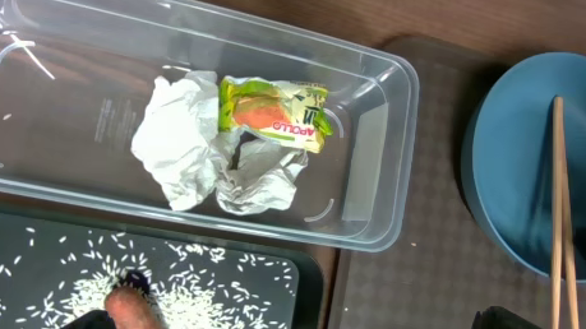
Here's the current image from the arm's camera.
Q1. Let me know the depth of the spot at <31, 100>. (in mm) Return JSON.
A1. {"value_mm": 321}

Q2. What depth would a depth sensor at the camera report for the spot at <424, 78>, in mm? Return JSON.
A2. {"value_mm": 394}

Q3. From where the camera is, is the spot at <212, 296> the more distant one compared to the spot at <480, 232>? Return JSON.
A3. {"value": false}

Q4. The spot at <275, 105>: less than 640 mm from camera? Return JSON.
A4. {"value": true}

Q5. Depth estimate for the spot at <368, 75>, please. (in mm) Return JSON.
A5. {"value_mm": 302}

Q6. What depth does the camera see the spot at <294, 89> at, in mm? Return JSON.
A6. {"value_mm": 303}

